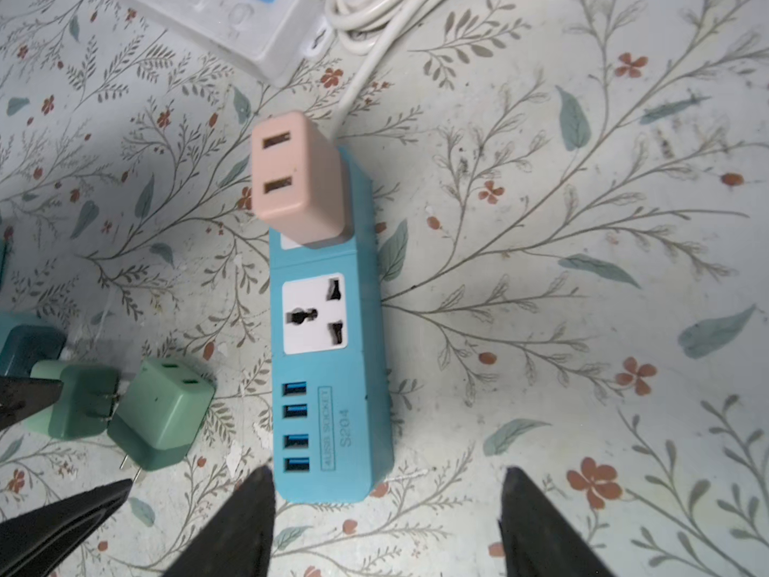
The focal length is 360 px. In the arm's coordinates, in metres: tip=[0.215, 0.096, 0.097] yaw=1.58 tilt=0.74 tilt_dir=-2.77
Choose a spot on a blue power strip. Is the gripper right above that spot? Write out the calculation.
Blue power strip: at (333, 428)
Spot straight below the gripper: (440, 429)
Gap right in the image ~ -0.043 m
Gap up in the image ~ 0.003 m
Image right, in the arm's axes = (cos(yaw), sin(yaw)) = (cos(1.58), sin(1.58)) = (-0.009, 1.000)
Image up, in the arm's axes = (-sin(yaw), cos(yaw)) = (-1.000, -0.009)
Move = gap right * image right + gap up * image up = -0.043 * (-0.009, 1.000) + 0.003 * (-1.000, -0.009) = (-0.003, -0.043) m
Target = tip + move = (0.215, 0.096) + (-0.003, -0.043) = (0.212, 0.053) m
Distance to move = sqrt((-0.003)**2 + (-0.043)**2) = 0.043 m
Lined up (within 0.02 m)? 0.043 >= 0.02, so no
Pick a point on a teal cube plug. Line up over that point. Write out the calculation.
Teal cube plug: at (165, 403)
Spot straight below the gripper: (440, 429)
Gap right in the image ~ -0.144 m
Gap up in the image ~ 0.011 m
Image right, in the arm's axes = (cos(yaw), sin(yaw)) = (cos(1.58), sin(1.58)) = (-0.009, 1.000)
Image up, in the arm's axes = (-sin(yaw), cos(yaw)) = (-1.000, -0.009)
Move = gap right * image right + gap up * image up = -0.144 * (-0.009, 1.000) + 0.011 * (-1.000, -0.009) = (-0.010, -0.144) m
Target = tip + move = (0.215, 0.096) + (-0.010, -0.144) = (0.205, -0.048) m
Distance to move = sqrt((-0.010)**2 + (-0.144)**2) = 0.144 m
Lined up before moving (within 0.02 m)? 0.144 >= 0.02, so no
